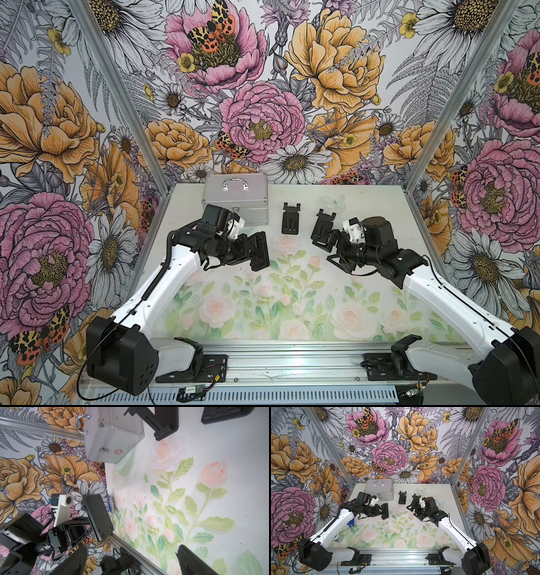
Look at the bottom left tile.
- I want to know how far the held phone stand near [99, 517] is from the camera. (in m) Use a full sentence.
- From the viewpoint of this photo, the held phone stand near [99, 517] is 0.241 m away.
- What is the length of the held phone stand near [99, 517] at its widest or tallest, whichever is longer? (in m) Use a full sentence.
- The estimate for the length of the held phone stand near [99, 517] is 0.110 m.
